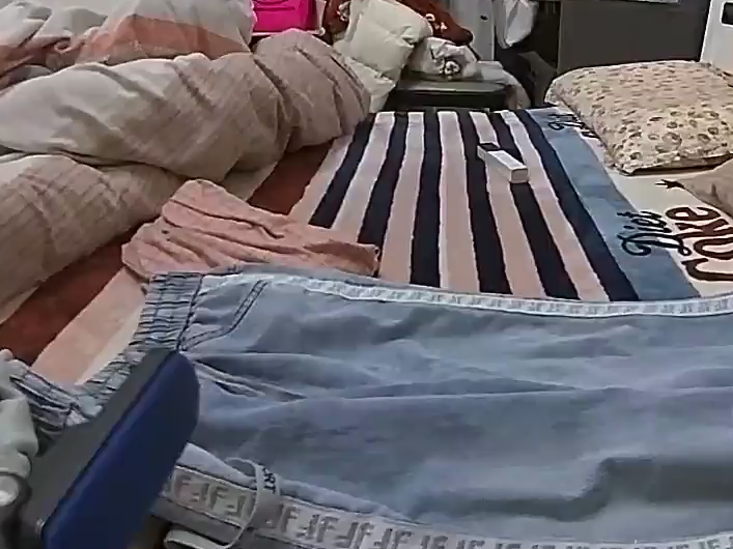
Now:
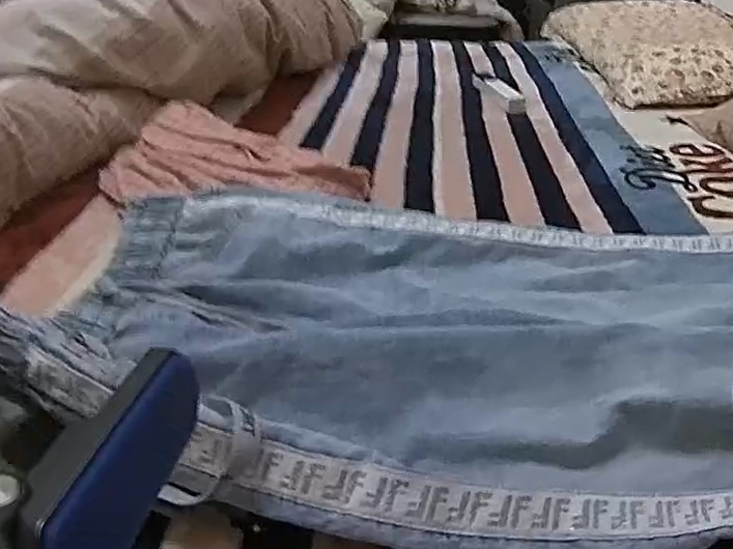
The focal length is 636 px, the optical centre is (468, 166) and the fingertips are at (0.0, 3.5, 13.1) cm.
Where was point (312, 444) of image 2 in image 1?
[326, 500]
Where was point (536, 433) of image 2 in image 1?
[529, 489]
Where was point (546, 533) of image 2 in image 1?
out of view
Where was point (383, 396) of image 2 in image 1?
[389, 458]
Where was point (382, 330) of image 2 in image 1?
[388, 399]
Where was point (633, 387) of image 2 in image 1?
[618, 447]
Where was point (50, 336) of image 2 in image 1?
[86, 403]
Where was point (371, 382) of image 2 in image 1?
[379, 446]
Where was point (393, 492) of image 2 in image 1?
[397, 541]
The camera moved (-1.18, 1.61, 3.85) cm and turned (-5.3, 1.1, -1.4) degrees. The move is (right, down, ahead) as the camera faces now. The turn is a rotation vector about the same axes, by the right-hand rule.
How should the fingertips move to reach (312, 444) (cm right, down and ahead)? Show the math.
In image 1: (326, 500)
Lens distortion: too large to triangulate
Depth ≈ 25.3 cm
Right of the camera ≈ -6.8 cm
Down from the camera ≈ 12.1 cm
From the fingertips = (right, down, depth) − fingertips = (-6.8, 12.1, 25.3) − (0.0, 3.5, 13.1) = (-6.8, 8.6, 12.2) cm
Would closing now pinch that exact spot? no
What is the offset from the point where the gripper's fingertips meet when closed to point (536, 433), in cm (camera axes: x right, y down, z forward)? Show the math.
In image 1: (529, 489)
Lens distortion: significant, but it mostly cancels in the depth
With the camera's turn undone = (529, 489) rotated by (5.3, -1.1, 1.4) degrees = (508, 419)
Parallax in x = 508 − 536 = -28 px
Pixels from centre = 508 − 468 = 40 px
Depth = (focal length × move right − pixels from centre × move ahead) ÷ parallax = (636 × (-1.18) − 40 × 3.85) ÷ (-28) = (-750.48 − 154) ÷ (-28) = -904.48 ÷ (-28) = 32.3 cm
Right of the camera ≈ 3.7 cm
Down from the camera ≈ 14.5 cm
From the fingertips = (right, down, depth) − fingertips = (3.7, 14.5, 32.3) − (0.0, 3.5, 13.1) = (3.7, 11.0, 19.2) cm
Would closing now pinch that exact spot? no
